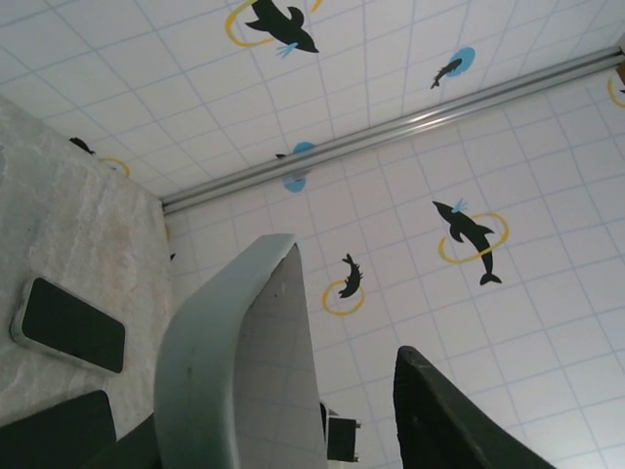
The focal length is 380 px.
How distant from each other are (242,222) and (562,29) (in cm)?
67.1

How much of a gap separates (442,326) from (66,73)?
68.4cm

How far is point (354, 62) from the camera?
1.913 ft

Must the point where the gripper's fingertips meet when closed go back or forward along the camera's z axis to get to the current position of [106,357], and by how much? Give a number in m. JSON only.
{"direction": "forward", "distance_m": 0.358}

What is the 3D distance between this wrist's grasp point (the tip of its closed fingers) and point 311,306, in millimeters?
646

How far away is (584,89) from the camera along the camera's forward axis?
749mm

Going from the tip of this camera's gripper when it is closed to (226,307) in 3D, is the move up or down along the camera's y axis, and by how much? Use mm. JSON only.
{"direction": "up", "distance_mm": 21}

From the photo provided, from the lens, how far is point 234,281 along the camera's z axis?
7.4cm

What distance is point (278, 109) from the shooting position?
2.108ft

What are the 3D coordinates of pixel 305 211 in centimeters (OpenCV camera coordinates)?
(-1.3, -5.0, 78.1)

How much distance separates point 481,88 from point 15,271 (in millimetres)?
801

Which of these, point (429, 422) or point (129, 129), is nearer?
point (429, 422)

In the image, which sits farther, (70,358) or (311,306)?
(311,306)

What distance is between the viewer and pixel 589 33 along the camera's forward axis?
2.217 feet

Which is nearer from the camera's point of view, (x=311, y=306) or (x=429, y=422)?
(x=429, y=422)

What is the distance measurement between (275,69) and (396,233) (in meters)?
0.371

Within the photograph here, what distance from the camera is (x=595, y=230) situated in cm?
68.6

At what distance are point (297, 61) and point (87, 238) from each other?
380 millimetres

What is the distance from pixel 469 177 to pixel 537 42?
253 millimetres

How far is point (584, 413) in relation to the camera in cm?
62.2

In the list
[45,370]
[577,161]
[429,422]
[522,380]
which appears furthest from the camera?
[577,161]

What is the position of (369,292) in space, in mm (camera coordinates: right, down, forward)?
(110, 106, 723)

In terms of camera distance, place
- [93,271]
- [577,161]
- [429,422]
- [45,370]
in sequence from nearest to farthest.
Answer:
1. [429,422]
2. [45,370]
3. [93,271]
4. [577,161]

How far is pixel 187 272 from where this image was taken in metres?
0.788

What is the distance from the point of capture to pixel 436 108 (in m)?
0.758

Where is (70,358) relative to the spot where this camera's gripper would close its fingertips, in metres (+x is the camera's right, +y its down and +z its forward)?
(-0.259, 0.097, 0.309)

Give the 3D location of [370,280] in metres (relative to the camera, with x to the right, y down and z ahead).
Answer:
(0.112, 0.084, 0.727)
